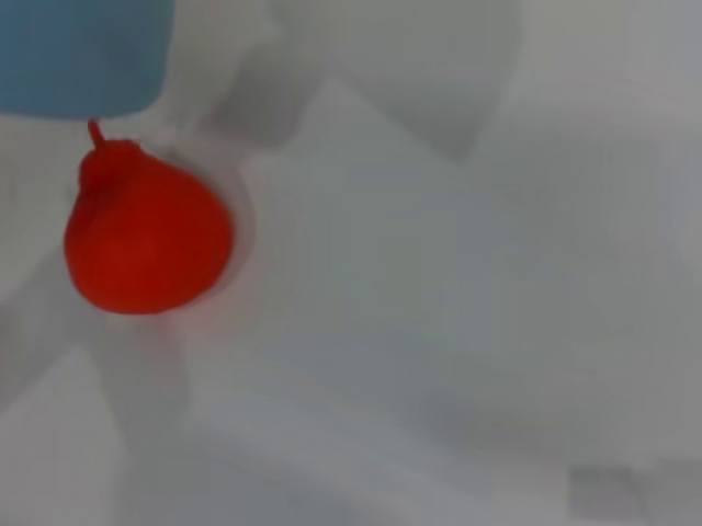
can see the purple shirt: False
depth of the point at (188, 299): 32.3 cm
